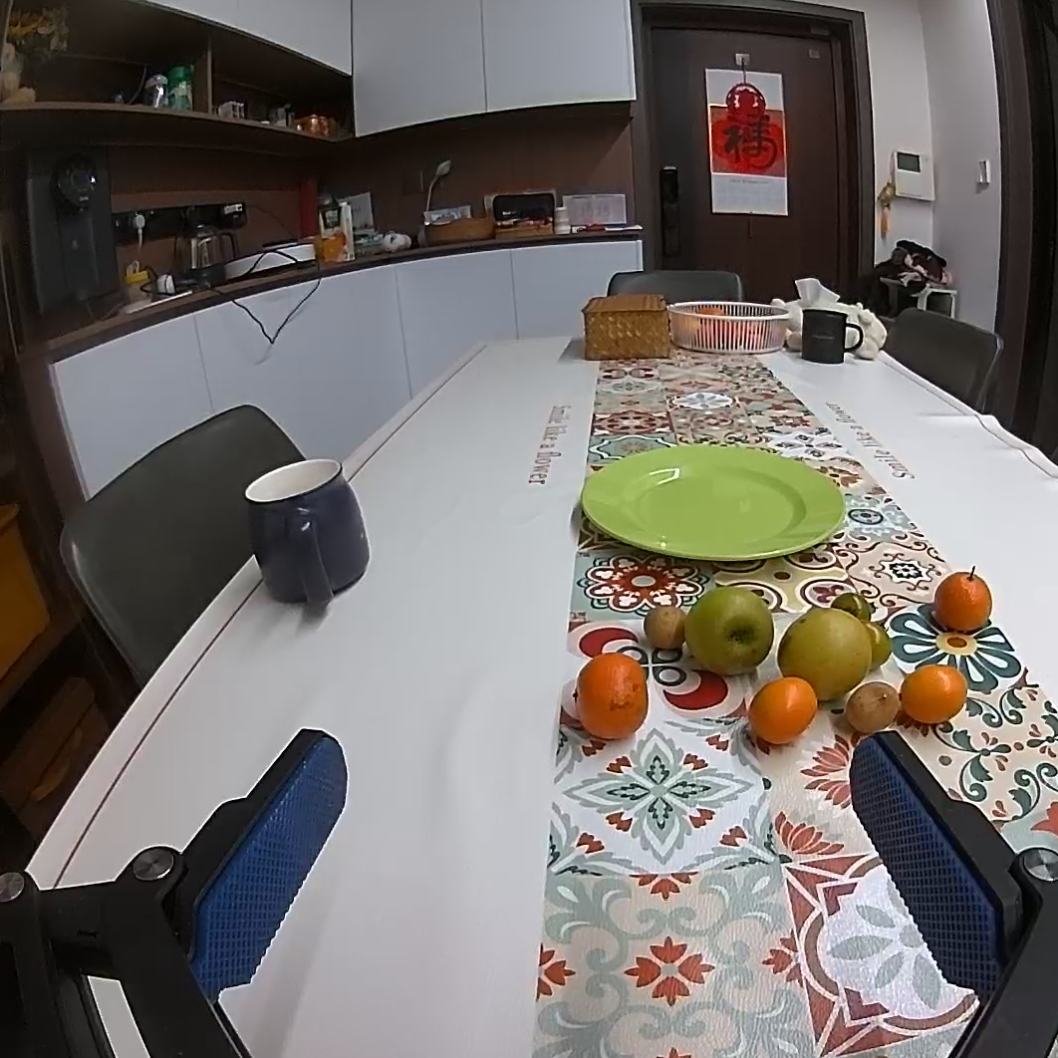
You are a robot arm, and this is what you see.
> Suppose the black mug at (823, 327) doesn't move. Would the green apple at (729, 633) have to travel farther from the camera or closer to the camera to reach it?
farther
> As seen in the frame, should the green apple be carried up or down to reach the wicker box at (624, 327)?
up
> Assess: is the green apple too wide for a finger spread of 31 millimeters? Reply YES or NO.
YES.
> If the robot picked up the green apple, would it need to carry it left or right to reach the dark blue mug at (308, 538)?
left
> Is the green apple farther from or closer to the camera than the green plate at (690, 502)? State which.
closer
